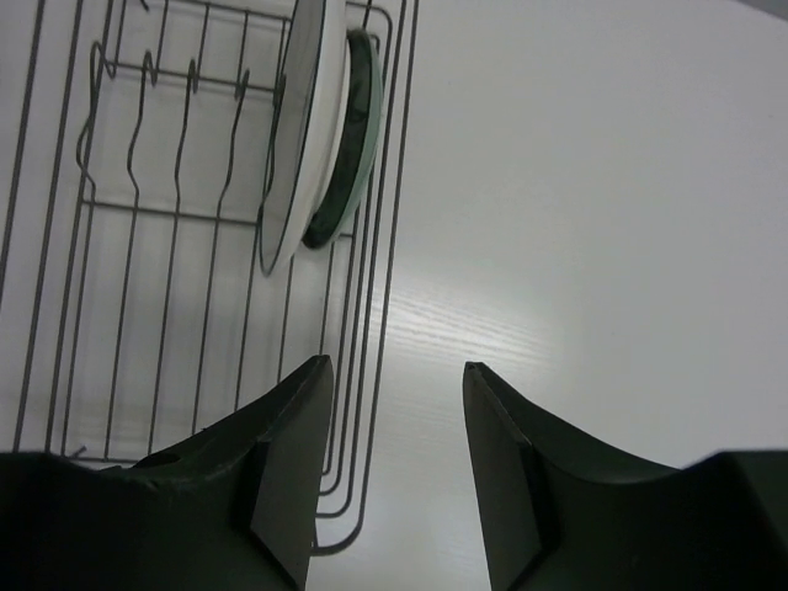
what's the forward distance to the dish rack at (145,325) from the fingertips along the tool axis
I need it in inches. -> 6.1 in
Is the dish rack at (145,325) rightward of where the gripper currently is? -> no
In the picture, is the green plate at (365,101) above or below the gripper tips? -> above
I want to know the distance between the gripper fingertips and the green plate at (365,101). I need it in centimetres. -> 18.7 cm
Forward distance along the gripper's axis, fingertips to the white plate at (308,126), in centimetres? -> 12.9 cm
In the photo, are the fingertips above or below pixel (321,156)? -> below
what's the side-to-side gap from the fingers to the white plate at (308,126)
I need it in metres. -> 0.040 m left
